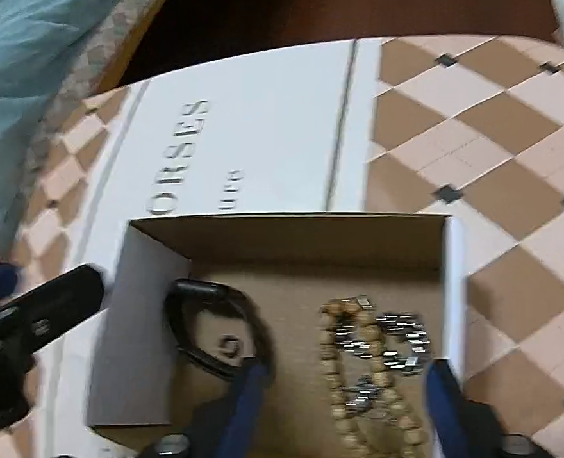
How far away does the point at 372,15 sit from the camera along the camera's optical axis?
97.9 cm

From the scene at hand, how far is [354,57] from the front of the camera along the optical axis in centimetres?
30.0

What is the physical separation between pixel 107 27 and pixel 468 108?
58.9 cm

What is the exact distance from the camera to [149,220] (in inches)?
8.36

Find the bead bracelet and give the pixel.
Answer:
(379, 408)

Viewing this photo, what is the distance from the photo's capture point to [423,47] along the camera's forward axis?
0.921ft

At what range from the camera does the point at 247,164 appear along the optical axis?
0.292 metres

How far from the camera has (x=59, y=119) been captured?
0.500 meters

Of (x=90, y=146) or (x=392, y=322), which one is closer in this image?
(x=392, y=322)

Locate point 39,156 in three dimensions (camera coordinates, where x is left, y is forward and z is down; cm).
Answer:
(34.5, 47.6, -10.8)

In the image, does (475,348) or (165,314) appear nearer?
(475,348)

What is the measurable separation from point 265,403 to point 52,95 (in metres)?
0.513

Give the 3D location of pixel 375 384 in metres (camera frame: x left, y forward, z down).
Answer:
(-0.049, 0.195, 0.083)

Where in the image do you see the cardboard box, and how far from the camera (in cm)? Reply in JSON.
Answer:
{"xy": [282, 232], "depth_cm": 19.9}

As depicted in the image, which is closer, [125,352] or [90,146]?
[125,352]

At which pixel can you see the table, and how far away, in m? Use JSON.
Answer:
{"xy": [507, 139], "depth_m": 0.225}

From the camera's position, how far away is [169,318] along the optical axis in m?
0.239

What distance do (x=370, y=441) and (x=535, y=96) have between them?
25.5cm

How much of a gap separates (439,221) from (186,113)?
10.44 inches

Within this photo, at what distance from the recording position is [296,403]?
0.686 ft
